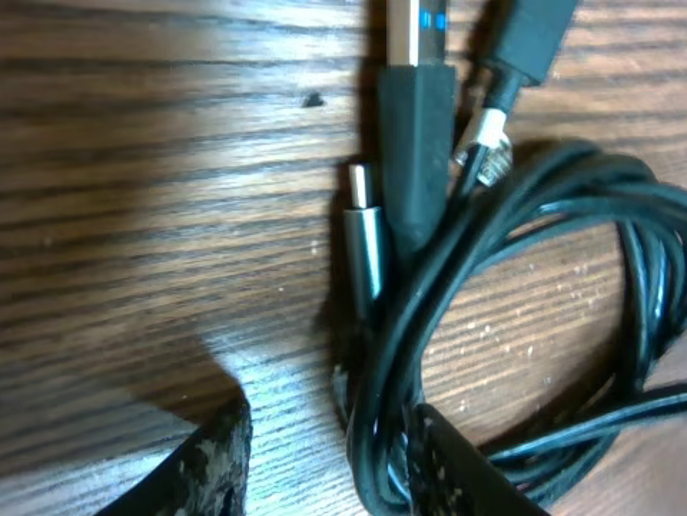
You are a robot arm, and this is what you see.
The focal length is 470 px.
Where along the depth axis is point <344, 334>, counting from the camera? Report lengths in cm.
9.9 centimetres
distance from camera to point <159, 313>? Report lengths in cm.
7.8 centimetres
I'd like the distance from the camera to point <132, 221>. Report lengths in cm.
7.1 centimetres
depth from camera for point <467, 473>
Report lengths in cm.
6.4 centimetres
